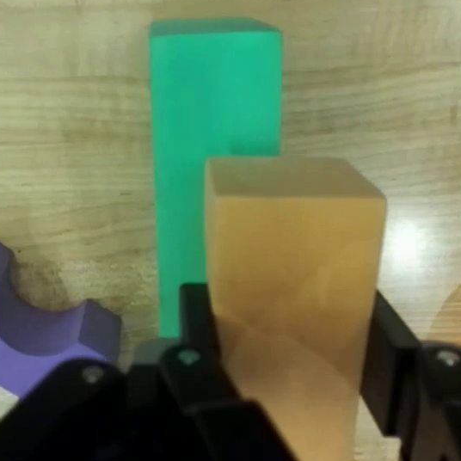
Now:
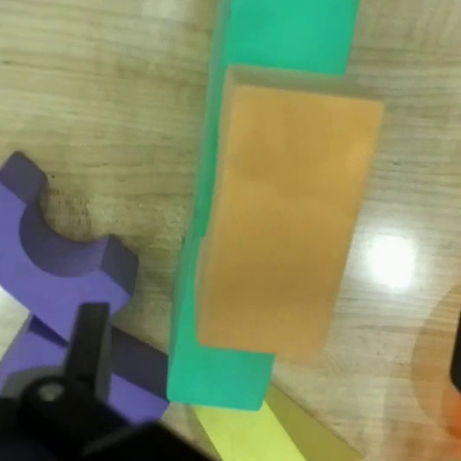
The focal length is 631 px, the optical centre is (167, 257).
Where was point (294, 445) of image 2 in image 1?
out of view
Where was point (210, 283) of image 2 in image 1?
hidden
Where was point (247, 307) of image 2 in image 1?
hidden
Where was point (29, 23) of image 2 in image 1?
out of view
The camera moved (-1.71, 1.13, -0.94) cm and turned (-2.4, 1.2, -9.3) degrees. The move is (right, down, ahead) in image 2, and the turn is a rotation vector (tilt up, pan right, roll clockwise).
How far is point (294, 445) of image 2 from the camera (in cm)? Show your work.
Match in image 1: out of view, so can't triangulate
Estimated depth ≈ 29.5 cm
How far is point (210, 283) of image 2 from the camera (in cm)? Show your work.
Match in image 1: hidden, so can't triangulate
Estimated depth ≈ 17.3 cm
